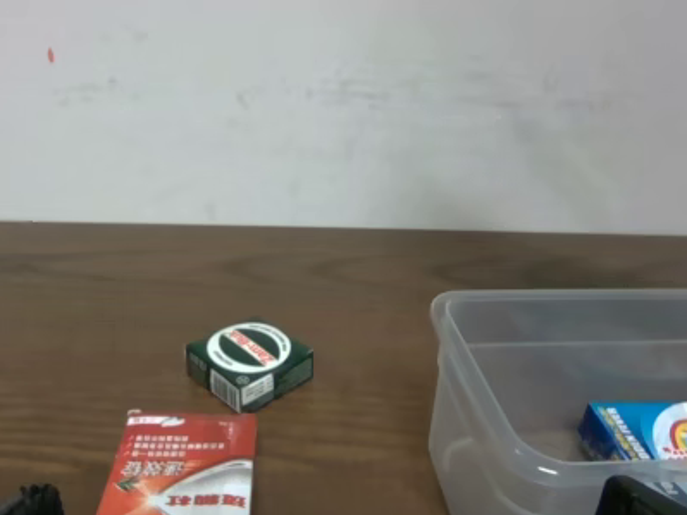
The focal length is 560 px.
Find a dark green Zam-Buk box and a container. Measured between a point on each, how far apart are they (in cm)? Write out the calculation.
Dark green Zam-Buk box: pixel (250, 362), depth ≈ 36.3 cm
Container: pixel (544, 350), depth ≈ 33.1 cm
Offset across the image ≈ 17.8 cm
Depth offset = 36.3 − 33.1 = 3.2 cm
Distance = √(offset across the image² + depth offset²) = √(17.8² + 3.2²) = 18.1 cm
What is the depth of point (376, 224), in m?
0.624
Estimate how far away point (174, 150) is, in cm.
57.2
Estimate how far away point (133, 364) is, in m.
0.398
